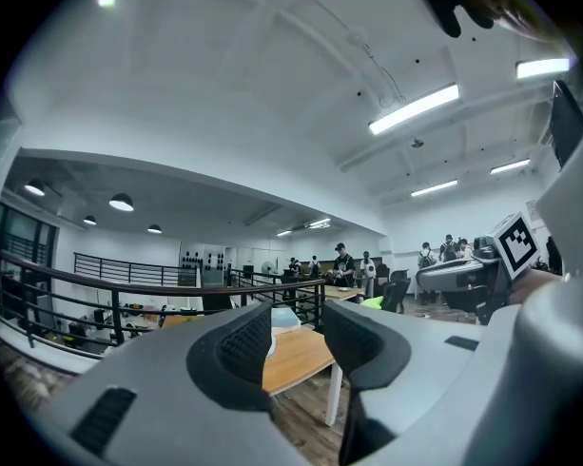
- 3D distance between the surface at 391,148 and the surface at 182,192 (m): 5.76
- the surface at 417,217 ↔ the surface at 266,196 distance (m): 4.85
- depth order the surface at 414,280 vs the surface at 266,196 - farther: surface at 414,280
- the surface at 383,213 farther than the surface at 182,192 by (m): 0.67
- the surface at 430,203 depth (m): 3.46
